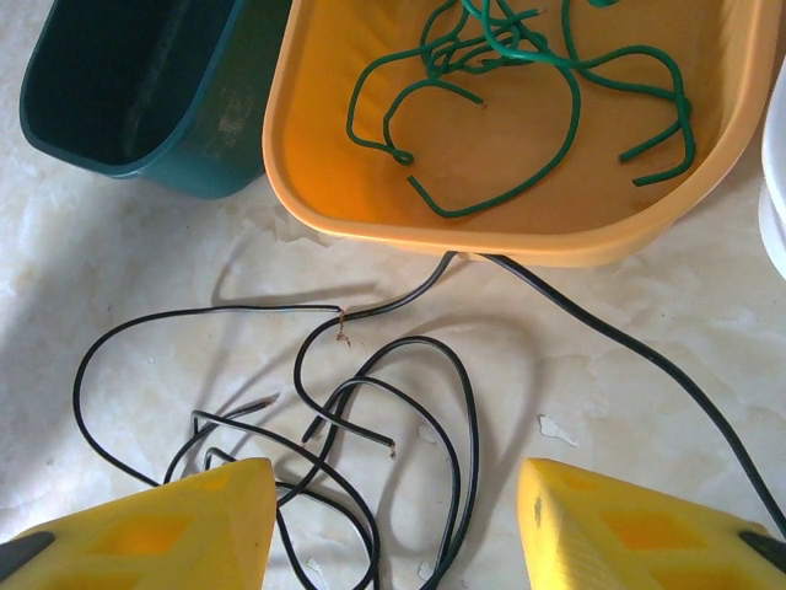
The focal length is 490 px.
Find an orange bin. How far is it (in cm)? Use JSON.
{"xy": [295, 160], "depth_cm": 19.3}
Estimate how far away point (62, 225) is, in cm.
35.7
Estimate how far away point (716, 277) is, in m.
0.172
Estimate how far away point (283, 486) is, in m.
0.230
